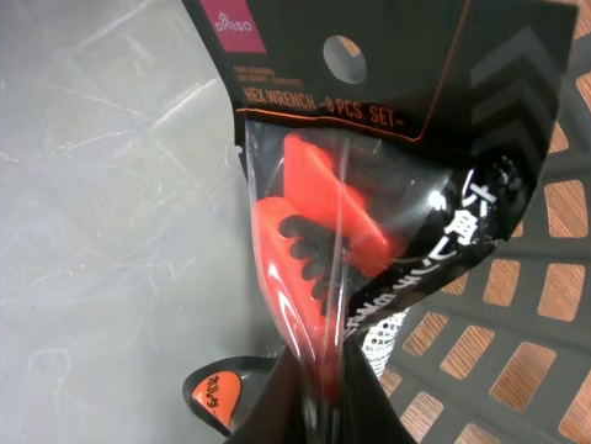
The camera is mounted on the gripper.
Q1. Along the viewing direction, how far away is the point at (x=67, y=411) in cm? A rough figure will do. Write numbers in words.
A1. Fourteen centimetres.

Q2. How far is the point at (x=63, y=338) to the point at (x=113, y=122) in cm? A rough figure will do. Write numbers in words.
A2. Eight centimetres.

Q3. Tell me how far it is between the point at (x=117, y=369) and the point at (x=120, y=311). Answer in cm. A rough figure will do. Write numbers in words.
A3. Two centimetres.

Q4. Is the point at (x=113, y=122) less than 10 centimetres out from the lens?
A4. No.

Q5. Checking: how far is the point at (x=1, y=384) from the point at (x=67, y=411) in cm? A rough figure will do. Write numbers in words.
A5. Two centimetres.

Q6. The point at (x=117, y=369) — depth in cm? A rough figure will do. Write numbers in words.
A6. Fifteen centimetres.

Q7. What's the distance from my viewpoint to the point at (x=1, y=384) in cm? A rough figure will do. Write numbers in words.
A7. Fourteen centimetres.

